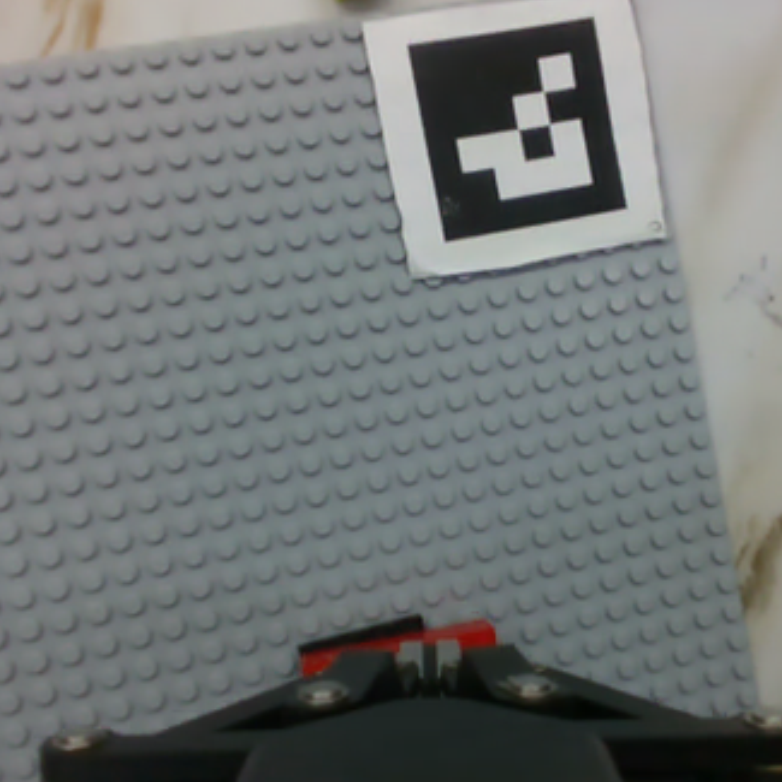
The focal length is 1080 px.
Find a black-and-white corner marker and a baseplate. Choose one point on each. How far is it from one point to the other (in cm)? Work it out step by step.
Black-and-white corner marker: pixel (511, 80), depth: about 27.9 cm
Baseplate: pixel (104, 441), depth: about 26.1 cm
Difference in the image plane: about 13.4 cm
Depth difference = 27.9 - 26.1 = 1.8 cm
Straight-line distance = sqrt(difference in the image plane^2 + depth difference^2) = sqrt(13.4^2 + 1.8^2) = 13.5 cm
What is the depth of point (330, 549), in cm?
27.3
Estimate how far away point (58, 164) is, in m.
0.26
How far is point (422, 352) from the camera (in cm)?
27.8
